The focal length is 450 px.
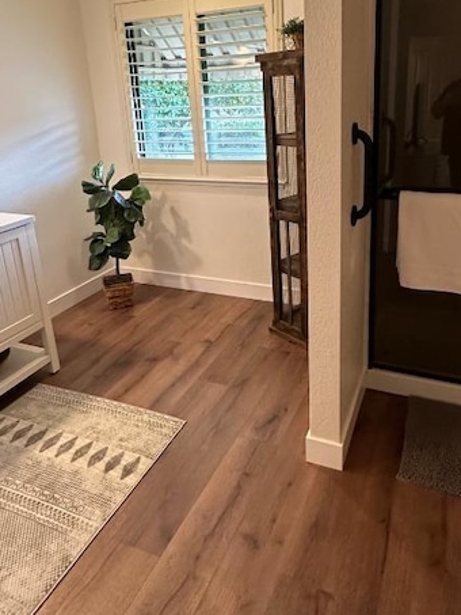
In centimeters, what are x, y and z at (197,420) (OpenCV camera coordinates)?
(-14, 47, 218)

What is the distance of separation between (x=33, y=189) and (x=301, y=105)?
1865 mm

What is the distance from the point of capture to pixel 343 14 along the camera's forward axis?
1.16 meters

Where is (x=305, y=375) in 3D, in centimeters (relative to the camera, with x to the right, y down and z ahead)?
(40, 32, 240)

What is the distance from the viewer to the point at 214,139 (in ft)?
9.47

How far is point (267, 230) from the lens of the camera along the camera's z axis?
9.87 feet

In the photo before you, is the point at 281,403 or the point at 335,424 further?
the point at 281,403

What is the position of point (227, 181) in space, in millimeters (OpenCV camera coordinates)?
(-16, -891, 2954)

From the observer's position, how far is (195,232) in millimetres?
3269

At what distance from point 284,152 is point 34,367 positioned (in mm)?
1776

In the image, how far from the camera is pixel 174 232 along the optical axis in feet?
11.0

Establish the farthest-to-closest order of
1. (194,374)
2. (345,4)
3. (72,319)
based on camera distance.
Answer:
1. (72,319)
2. (194,374)
3. (345,4)

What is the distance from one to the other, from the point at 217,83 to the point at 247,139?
409mm

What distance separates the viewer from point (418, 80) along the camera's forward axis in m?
1.66

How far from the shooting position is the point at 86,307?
3366 millimetres

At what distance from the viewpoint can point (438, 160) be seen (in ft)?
5.74

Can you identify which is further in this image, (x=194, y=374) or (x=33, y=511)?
(x=194, y=374)

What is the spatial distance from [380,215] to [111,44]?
229 cm

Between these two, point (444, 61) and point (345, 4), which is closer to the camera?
point (345, 4)

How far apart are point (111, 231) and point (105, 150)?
77 centimetres

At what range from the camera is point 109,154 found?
3.32 m

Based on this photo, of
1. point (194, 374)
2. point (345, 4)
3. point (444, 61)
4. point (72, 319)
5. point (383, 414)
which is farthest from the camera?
point (72, 319)

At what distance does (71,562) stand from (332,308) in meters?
1.17
